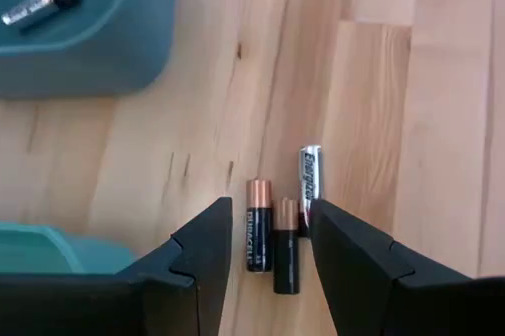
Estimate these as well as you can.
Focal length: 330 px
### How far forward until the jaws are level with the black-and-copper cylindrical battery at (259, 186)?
About 6.4 centimetres

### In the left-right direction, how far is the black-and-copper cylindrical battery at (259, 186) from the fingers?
0.2 centimetres left

